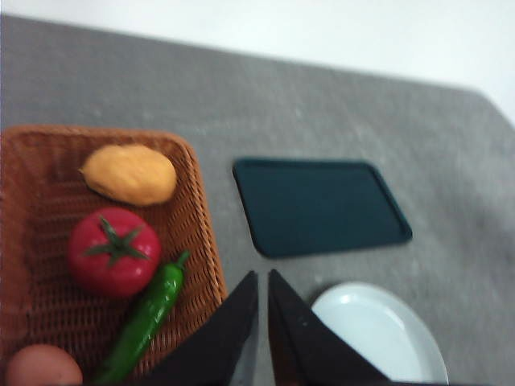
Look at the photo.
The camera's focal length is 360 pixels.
Q1. my fingertips and the small pale brown egg at column 40, row 365: how far apart in metres? Leave out the unit.
A1. 0.242

Q2. What depth would a depth sensor at the camera report for the tomato at column 113, row 247 in metres? Leave out the unit.
A2. 0.313

Q3. whats the distance gripper tips -> the basket at column 45, row 197
Answer in metres. Leave out the unit.
A3. 0.354

Q4. wrist view, fingers at the green pepper at column 156, row 301, up or down?
A4. down

Q5. The tomato at column 113, row 247 is to the right of the end effector, true? True or false?
A5. false

